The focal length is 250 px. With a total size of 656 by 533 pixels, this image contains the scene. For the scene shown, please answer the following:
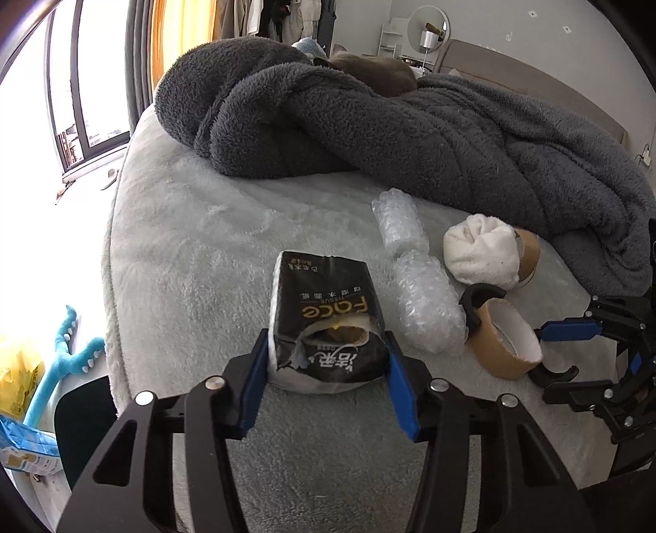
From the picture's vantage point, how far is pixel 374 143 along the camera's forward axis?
0.223 meters

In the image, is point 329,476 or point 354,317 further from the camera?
point 354,317

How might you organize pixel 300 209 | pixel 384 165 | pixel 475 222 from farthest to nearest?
1. pixel 384 165
2. pixel 300 209
3. pixel 475 222

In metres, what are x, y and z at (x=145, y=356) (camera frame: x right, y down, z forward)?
(-0.100, 0.047, 0.107)

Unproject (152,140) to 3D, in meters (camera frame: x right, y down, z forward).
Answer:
(-0.318, -0.241, 0.333)

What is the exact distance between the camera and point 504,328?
14.1cm

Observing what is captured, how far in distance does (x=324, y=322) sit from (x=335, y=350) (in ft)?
0.045

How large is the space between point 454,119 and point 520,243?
0.225m

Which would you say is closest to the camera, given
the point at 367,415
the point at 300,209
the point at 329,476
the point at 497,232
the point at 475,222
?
the point at 329,476

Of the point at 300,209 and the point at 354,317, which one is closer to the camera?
the point at 354,317

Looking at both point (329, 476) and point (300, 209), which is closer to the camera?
point (329, 476)

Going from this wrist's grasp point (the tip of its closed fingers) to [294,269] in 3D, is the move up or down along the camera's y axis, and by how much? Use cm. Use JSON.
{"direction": "up", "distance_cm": 3.6}

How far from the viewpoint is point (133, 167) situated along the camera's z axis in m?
0.275

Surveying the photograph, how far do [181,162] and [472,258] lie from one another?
0.350 metres

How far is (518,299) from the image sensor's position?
0.554 ft

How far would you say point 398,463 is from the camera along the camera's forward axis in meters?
0.084

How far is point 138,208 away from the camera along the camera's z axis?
19.8 centimetres

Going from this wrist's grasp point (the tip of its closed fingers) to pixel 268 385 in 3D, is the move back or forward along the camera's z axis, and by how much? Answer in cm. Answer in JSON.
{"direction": "back", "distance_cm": 2.5}

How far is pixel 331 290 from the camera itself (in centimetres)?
12.4

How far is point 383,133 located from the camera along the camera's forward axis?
218 millimetres

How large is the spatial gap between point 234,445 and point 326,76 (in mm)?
285

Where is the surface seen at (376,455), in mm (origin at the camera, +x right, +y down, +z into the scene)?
(21, 79, 86)

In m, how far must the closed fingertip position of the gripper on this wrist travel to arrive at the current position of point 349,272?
0.037

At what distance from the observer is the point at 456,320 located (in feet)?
0.364

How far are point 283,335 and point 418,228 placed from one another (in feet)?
0.429

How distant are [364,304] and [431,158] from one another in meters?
0.205

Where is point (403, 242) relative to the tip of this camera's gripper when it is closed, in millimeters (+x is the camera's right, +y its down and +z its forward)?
(55, -56, 43)
